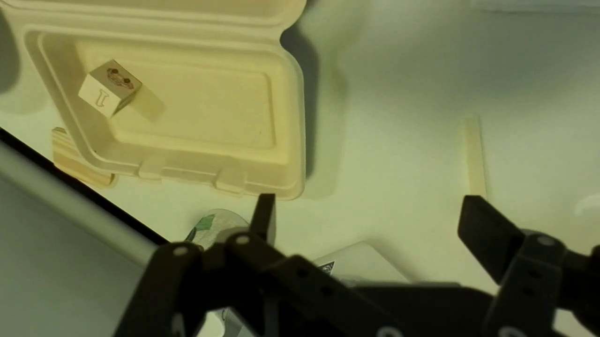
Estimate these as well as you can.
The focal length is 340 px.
Operator: The spot at (x=94, y=157) is how far from the camera? Reply in plain English.
Robot: The distance from the camera to the spot at (x=94, y=157) is 0.345 m.
Operator: The spot at (x=434, y=49) is how far from the camera? Reply in plain English.
Robot: The distance from the camera to the spot at (x=434, y=49) is 0.236 m.
Operator: The spot at (x=543, y=270) is how far from the camera? Reply in plain English.
Robot: The distance from the camera to the spot at (x=543, y=270) is 0.092 m.
Operator: The spot at (x=252, y=265) is how far from the camera? Reply in plain English.
Robot: The distance from the camera to the spot at (x=252, y=265) is 0.100 m.
Operator: The spot at (x=563, y=112) is how far from the camera? Reply in plain English.
Robot: The distance from the camera to the spot at (x=563, y=112) is 0.240 m.
Operator: The spot at (x=435, y=14) is how far from the camera? Reply in plain English.
Robot: The distance from the camera to the spot at (x=435, y=14) is 0.224 m.
Operator: Compute the depth of the spot at (x=361, y=39) in camera coordinates. Reply in plain English.
Robot: In this image, the depth of the spot at (x=361, y=39) is roughly 0.244 m.
